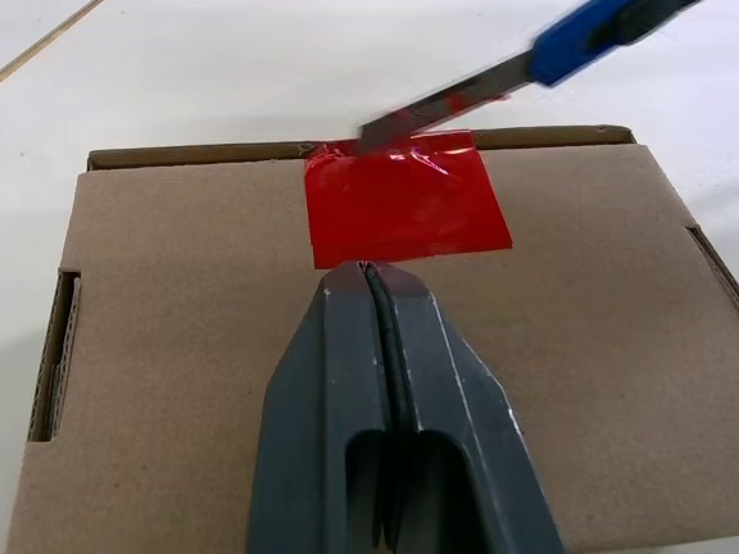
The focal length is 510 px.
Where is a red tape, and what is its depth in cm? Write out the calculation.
Position in the image: (418, 200)
Edge pixels: (308, 207), (492, 187)
Apparent size = sqrt((492 - 308)^2 + (207 - 187)^2) = 185 px
Actual size: about 4.5 cm
Depth = focal length * actual size / apparent size = 510 * 4.5 / 185 = 12.4 cm
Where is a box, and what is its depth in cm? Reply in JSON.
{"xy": [603, 322], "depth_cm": 10.6}
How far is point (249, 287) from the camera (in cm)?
10.6
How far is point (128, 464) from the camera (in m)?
0.086
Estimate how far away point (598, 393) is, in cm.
9.7
